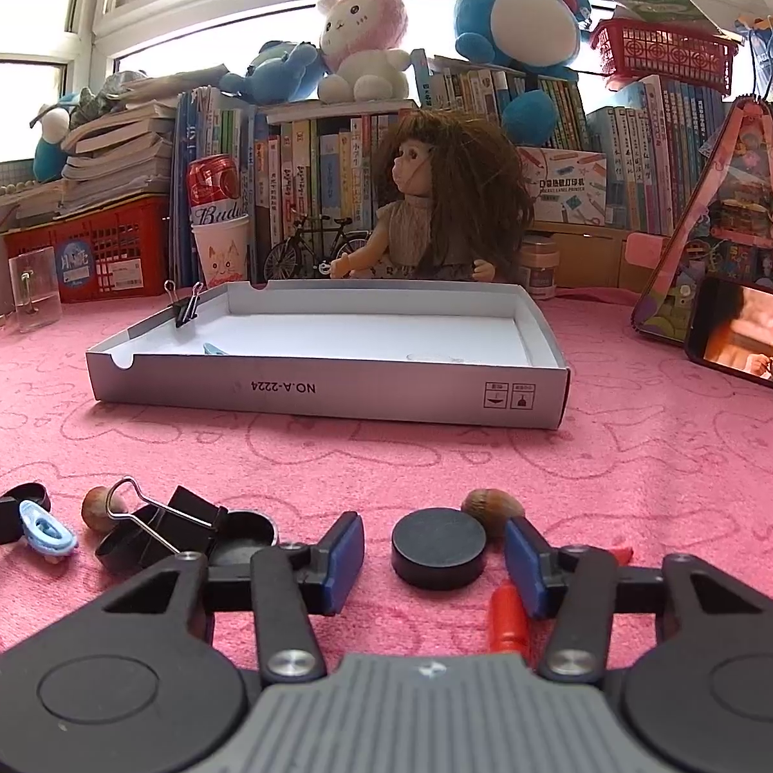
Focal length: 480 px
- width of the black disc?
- Roughly 0.031 metres
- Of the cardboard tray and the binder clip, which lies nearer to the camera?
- The binder clip
